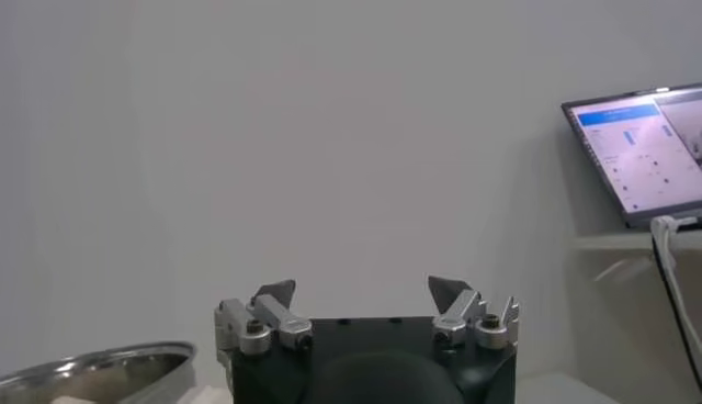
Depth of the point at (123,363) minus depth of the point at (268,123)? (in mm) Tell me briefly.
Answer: About -254mm.
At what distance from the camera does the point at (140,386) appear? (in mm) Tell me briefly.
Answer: Approximately 379mm.
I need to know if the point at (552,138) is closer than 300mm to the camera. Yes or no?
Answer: No
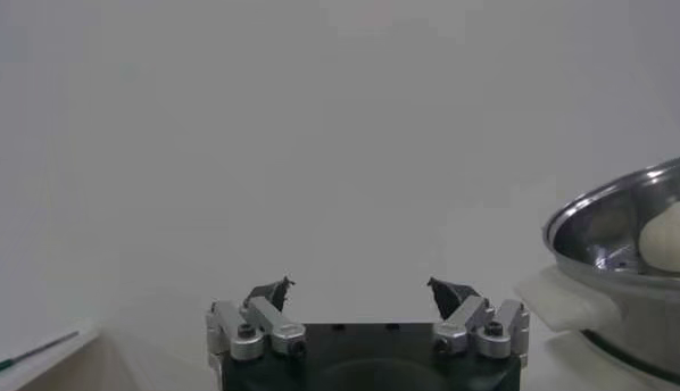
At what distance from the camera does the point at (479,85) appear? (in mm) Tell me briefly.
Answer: Approximately 585mm.
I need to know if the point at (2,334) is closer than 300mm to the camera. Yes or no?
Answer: No
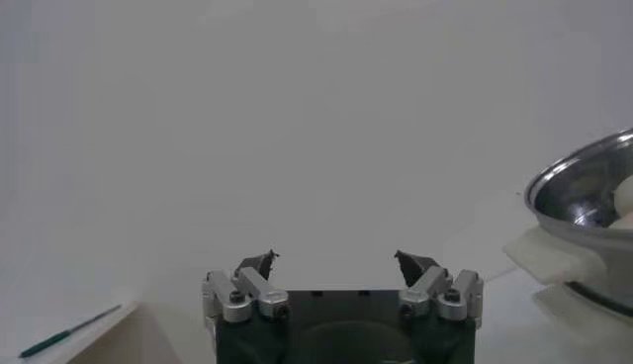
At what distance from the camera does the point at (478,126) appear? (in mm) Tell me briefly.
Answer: Approximately 583mm.
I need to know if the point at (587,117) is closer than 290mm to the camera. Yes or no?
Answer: No
